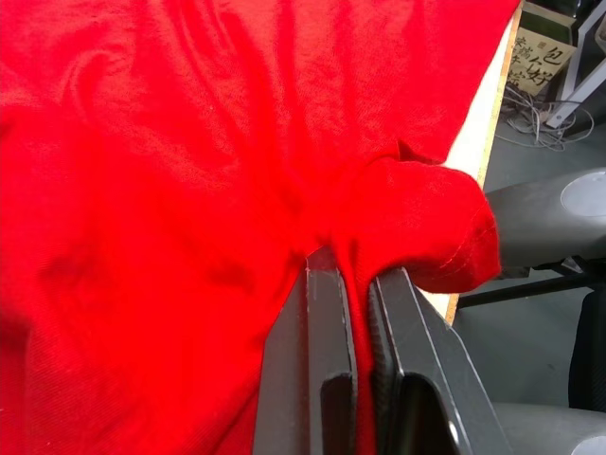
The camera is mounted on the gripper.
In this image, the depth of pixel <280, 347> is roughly 6.3 centimeters.
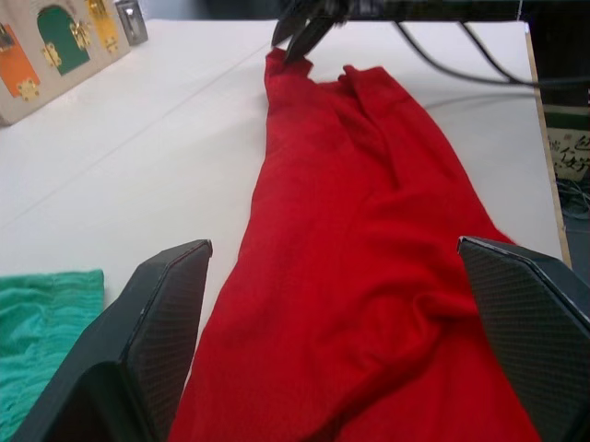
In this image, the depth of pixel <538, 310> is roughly 6.9 centimeters.
